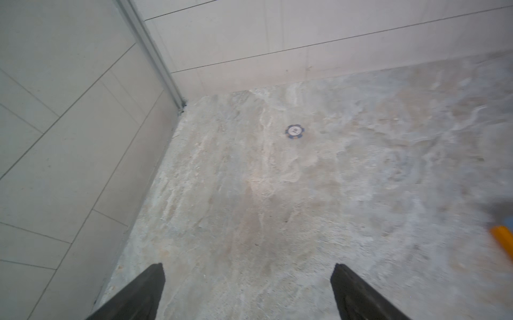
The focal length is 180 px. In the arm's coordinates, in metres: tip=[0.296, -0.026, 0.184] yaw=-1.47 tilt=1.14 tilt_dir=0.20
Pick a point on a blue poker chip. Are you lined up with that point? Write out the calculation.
Blue poker chip: pixel (294, 130)
Going straight down, the gripper lands at: (275, 301)
Offset right in the image ≈ 0.072 m
Offset up in the image ≈ 0.286 m
Image right, in the arm's axes = (cos(yaw), sin(yaw)) = (cos(-1.47), sin(-1.47)) = (0.101, -0.995)
Image up, in the arm's axes = (-sin(yaw), cos(yaw)) = (0.995, 0.101)
Move = offset right · image right + offset up · image up = 0.072 · (0.101, -0.995) + 0.286 · (0.995, 0.101) = (0.292, -0.043) m
Target = tip + move = (0.296, -0.026) + (0.292, -0.043) = (0.588, -0.069) m
Length of the move = √(0.292² + (-0.043)²) = 0.295 m
Lined up (within 0.02 m)? 0.295 ≥ 0.02, so no
